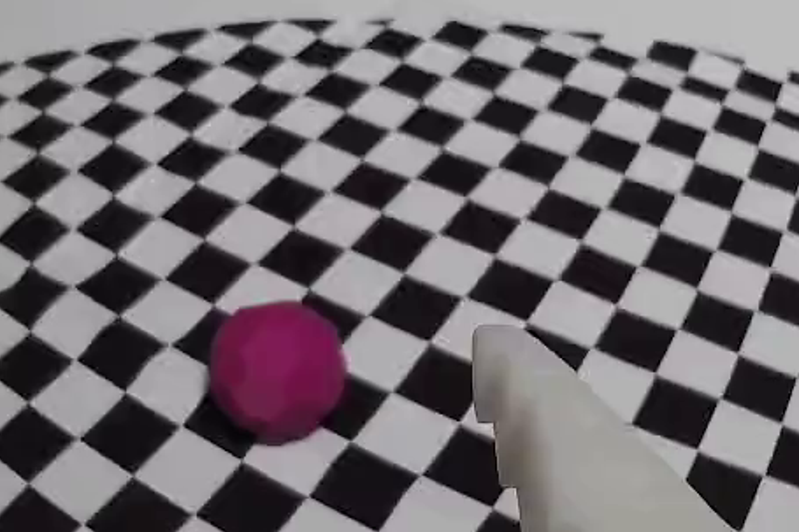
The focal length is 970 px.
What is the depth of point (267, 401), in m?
0.220
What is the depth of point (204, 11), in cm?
41.2
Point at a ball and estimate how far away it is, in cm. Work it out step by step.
Position in the image: (278, 371)
Edge pixels: (221, 322), (329, 412)
Size in pixels = sqrt((329 - 221)^2 + (412 - 322)^2) = 141 px
Actual size ≈ 3.4 cm
Distance = focal length * actual size / size in pixels = 970 * 3.4 / 141 = 23.4 cm
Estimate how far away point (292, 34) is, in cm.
39.4
